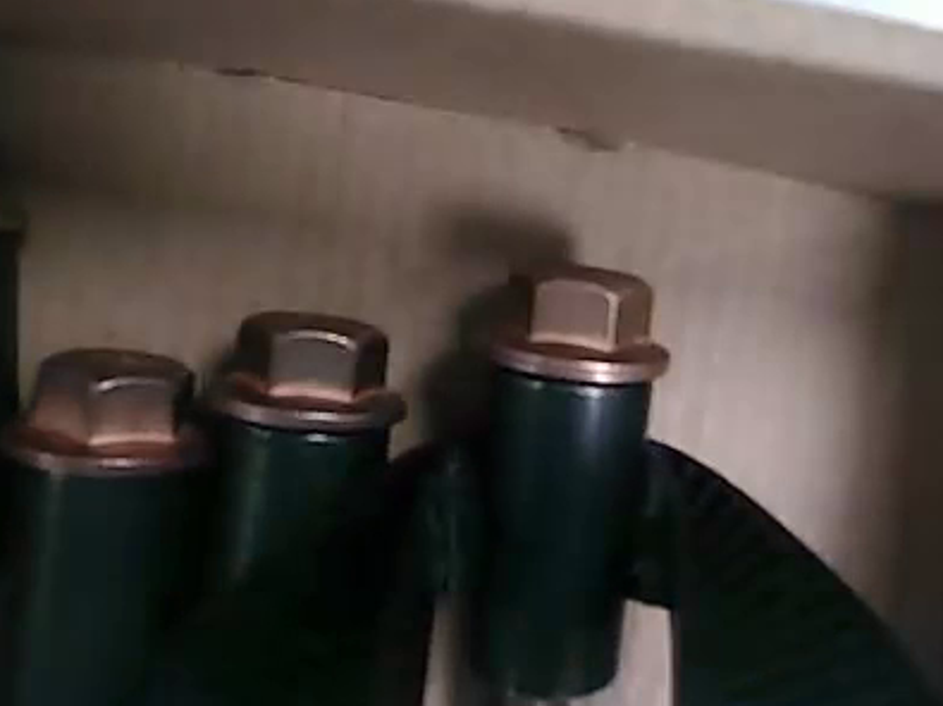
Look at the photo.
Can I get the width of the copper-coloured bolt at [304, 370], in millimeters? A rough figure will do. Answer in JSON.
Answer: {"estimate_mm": 12}
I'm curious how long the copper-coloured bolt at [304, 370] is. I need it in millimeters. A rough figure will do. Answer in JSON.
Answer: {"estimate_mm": 18}
